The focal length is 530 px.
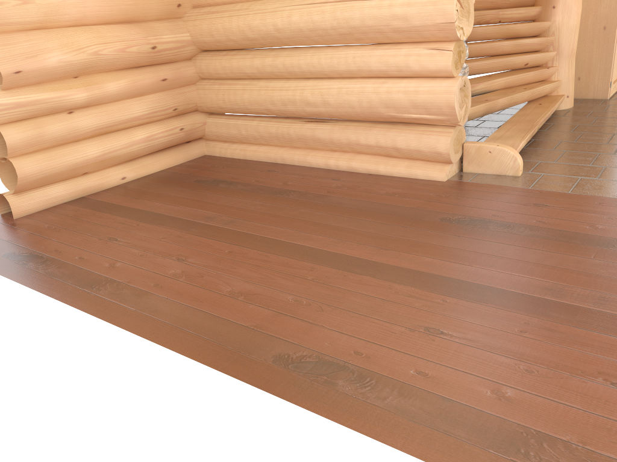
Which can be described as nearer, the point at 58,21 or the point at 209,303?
the point at 209,303

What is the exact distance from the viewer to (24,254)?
4.03 meters

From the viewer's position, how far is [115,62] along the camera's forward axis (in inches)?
208

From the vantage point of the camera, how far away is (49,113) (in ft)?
16.2

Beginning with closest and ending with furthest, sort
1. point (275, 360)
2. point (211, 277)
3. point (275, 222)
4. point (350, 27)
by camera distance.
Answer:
point (275, 360), point (211, 277), point (275, 222), point (350, 27)

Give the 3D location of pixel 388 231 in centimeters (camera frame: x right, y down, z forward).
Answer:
(58, 0, 382)

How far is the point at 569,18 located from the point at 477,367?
19.8 feet

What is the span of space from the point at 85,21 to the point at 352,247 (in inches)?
139

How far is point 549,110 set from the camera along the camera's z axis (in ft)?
20.2

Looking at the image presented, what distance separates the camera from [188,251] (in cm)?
380

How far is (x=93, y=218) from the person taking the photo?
4.65m

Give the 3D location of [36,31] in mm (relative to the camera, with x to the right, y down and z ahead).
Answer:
(-2406, -1767, 4726)

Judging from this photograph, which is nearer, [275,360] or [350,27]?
[275,360]

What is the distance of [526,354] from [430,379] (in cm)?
48

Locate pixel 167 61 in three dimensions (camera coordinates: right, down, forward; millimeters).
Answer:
(-1549, -1860, 5860)

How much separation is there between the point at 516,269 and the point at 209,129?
4270 millimetres

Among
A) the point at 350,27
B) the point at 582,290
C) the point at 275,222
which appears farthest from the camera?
the point at 350,27

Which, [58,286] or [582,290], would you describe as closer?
[582,290]

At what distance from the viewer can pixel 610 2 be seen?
7.04 m

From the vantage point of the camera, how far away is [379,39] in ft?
15.5

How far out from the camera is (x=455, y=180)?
4756mm

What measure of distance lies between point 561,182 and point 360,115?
6.11 ft

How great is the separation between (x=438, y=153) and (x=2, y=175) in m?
4.00
